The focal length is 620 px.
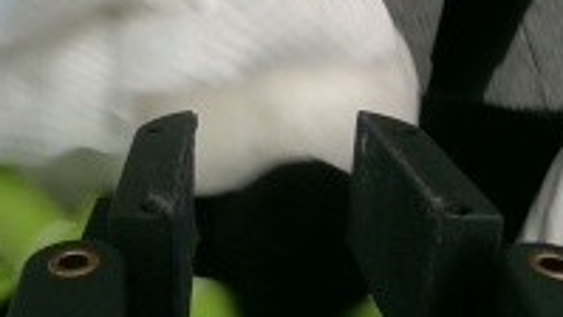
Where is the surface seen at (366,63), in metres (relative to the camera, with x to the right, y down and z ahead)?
(0.021, -0.025, 0.160)

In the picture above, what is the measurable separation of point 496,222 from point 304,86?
8.2cm

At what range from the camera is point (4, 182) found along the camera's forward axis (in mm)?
157

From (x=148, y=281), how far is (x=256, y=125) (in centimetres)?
7.6

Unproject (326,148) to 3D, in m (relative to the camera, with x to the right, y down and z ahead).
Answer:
(0.011, -0.003, 0.153)

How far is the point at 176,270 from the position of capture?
0.080 meters

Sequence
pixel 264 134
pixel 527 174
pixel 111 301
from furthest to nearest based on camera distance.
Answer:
pixel 527 174 > pixel 264 134 > pixel 111 301

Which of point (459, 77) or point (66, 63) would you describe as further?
point (459, 77)

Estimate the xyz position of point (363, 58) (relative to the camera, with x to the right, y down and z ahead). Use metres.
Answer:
(0.020, -0.026, 0.159)

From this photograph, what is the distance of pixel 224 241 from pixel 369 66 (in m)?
0.059

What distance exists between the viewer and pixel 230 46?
14.5 cm

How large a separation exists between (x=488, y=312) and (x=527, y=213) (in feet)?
1.034

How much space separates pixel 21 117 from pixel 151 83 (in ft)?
0.111

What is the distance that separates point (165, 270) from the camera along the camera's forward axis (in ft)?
0.251

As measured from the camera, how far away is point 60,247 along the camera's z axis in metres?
0.071

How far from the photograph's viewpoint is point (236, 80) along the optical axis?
0.148 metres

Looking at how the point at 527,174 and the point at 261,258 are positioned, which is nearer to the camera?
the point at 261,258

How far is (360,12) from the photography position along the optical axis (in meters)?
0.156

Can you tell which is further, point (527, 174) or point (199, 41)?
point (527, 174)

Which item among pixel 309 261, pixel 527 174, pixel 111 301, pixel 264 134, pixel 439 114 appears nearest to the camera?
pixel 111 301

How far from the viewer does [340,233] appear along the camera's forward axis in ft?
0.415

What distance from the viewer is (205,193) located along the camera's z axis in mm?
148

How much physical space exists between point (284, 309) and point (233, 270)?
20 millimetres
